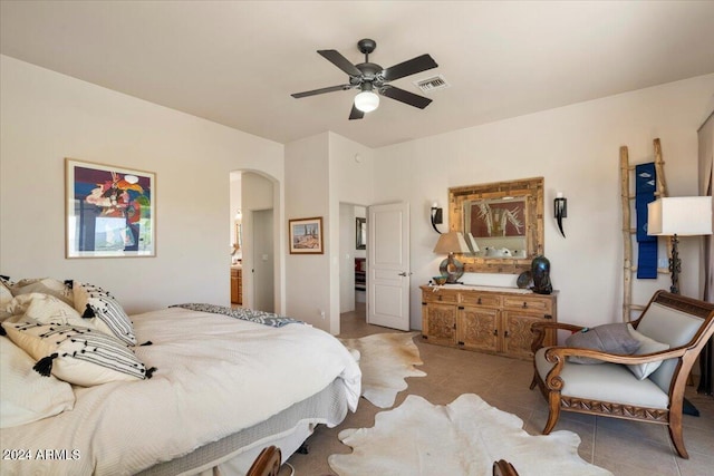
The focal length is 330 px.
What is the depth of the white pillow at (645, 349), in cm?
221.7
